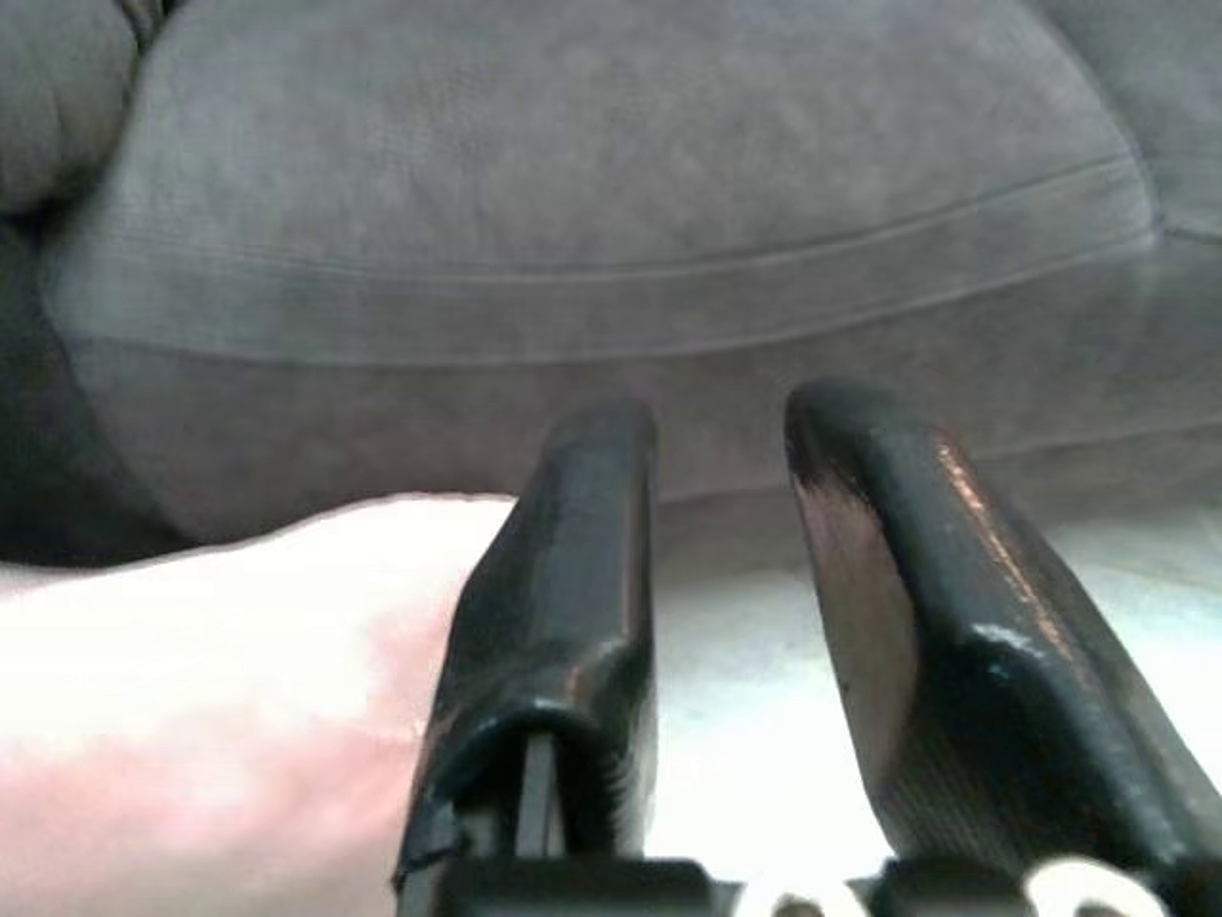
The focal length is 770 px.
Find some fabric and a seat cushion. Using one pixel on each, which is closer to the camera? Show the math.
Fabric: pixel (1152, 56), depth ≈ 40.4 cm
Seat cushion: pixel (371, 211), depth ≈ 31.7 cm
Depths: 31.7 < 40.4
Answer: seat cushion
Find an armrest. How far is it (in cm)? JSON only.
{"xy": [69, 52], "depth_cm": 28.9}
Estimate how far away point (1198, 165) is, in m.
0.382
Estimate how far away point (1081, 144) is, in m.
0.373
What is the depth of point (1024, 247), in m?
0.369
